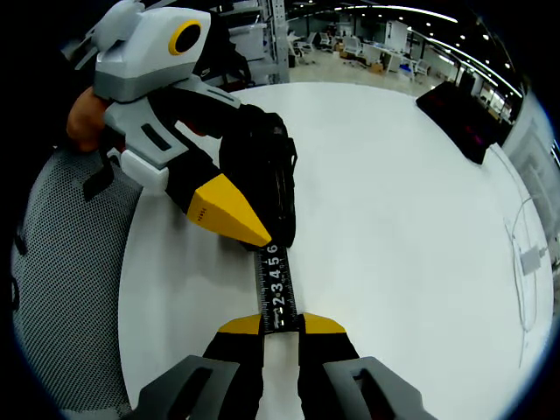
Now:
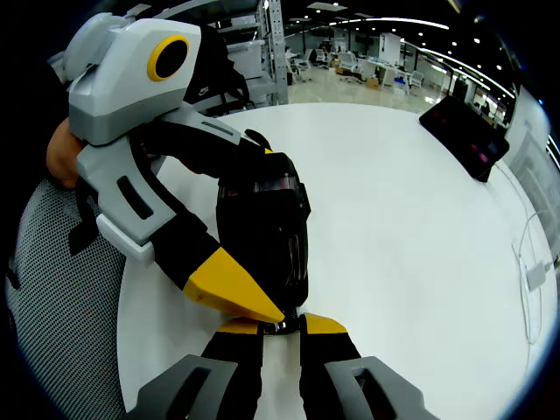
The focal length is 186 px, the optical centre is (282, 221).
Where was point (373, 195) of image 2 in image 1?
[365, 163]
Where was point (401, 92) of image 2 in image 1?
[406, 79]
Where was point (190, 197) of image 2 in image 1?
hidden
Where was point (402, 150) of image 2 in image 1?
[397, 128]
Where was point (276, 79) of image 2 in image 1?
[278, 60]
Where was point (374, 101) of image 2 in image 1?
[377, 85]
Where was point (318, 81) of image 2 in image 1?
[322, 64]
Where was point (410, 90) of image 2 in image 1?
[416, 78]
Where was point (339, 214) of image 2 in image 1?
[332, 178]
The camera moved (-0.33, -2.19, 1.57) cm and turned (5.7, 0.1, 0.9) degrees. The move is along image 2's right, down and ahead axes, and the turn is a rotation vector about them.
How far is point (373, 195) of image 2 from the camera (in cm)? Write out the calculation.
Same point in image 1: (365, 163)
Lens distortion: too large to triangulate
Depth: about 19.3 cm
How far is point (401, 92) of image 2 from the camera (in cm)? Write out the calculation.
Same point in image 1: (406, 79)
Lens distortion: too large to triangulate
Depth: about 243.6 cm
